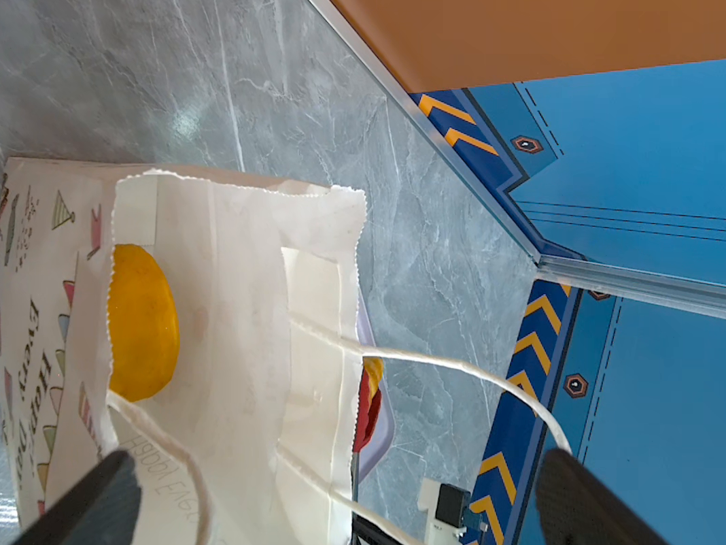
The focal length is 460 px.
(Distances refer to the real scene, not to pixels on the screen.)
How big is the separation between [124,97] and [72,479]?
307mm

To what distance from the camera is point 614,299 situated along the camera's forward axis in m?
0.97

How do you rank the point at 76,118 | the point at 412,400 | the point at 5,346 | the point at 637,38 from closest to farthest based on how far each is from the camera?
the point at 5,346, the point at 76,118, the point at 637,38, the point at 412,400

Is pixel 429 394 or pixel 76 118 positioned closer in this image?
pixel 76 118

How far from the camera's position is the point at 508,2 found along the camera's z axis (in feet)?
1.43

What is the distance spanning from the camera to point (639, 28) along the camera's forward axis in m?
0.41

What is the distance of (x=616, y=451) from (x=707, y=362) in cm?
21.7

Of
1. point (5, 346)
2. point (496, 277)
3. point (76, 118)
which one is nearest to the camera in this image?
point (5, 346)

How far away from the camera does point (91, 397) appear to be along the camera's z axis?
163mm

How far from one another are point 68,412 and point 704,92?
1.925 ft

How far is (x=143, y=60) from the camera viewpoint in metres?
0.38

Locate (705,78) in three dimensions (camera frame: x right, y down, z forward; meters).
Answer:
(0.335, -0.180, 0.448)

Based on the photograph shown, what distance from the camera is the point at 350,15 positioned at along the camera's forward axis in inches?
21.24

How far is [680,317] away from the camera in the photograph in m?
0.90

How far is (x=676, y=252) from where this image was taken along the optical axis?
0.80 metres

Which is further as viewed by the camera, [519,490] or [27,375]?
[519,490]

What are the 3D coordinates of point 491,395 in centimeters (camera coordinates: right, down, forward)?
(24.4, 21.7, 93.1)

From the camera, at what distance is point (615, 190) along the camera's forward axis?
0.70m

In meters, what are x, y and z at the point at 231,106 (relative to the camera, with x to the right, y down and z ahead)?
(-0.134, -0.158, 0.443)

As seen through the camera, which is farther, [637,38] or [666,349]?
[666,349]

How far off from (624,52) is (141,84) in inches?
18.14

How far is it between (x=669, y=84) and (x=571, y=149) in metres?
0.17

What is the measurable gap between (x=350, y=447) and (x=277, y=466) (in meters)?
0.06
